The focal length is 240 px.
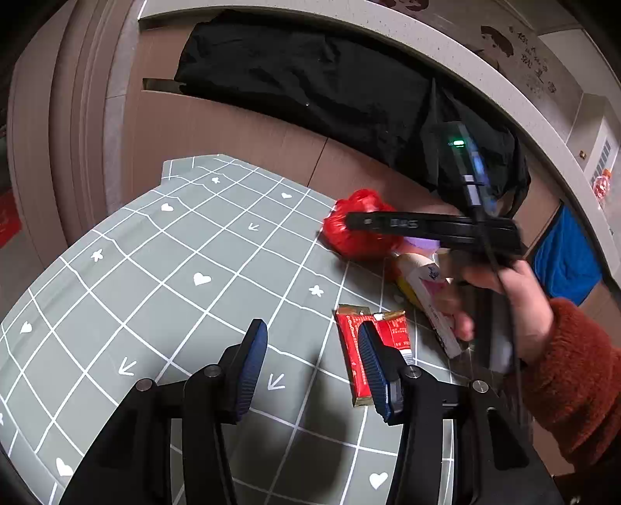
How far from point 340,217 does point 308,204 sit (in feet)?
0.326

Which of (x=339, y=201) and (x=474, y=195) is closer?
(x=474, y=195)

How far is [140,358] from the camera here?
0.118m

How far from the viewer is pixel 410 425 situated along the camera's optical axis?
2.01 inches

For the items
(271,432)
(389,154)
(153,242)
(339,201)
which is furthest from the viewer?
(389,154)

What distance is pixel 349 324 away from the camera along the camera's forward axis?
0.641 ft

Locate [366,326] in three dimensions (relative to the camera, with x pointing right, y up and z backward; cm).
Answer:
(2.6, -3.1, -10.9)

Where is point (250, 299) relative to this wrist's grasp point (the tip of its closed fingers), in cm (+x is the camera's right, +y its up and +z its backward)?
(-5.0, 0.4, -6.1)

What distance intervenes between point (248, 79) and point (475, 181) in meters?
0.350

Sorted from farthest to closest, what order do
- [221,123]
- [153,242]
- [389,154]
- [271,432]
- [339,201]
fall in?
[221,123], [389,154], [339,201], [153,242], [271,432]

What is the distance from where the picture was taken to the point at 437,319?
9.00 inches

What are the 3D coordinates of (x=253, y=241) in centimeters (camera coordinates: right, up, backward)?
(-6.1, 2.2, -24.5)

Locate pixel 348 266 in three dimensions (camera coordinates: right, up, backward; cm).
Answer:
(4.3, -0.5, -27.5)

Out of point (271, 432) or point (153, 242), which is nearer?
point (271, 432)

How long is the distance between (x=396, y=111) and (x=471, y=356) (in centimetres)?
34.0

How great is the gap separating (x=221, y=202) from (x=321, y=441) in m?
0.269

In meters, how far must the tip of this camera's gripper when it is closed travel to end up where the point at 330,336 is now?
0.070

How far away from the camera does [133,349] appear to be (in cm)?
11.9

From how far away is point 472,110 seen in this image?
0.240 metres

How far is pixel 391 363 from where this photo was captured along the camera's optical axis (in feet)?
0.268

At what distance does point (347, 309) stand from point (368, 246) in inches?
3.31

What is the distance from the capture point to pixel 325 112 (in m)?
0.299

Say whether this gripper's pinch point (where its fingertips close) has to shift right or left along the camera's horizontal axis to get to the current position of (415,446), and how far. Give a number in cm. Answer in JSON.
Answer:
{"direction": "right", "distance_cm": 2.7}

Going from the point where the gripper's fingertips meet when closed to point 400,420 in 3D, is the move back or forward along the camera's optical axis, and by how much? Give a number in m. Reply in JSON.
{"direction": "back", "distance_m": 0.067}

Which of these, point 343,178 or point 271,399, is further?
point 343,178

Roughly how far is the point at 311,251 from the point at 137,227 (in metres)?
0.192

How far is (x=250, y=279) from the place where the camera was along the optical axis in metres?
0.207
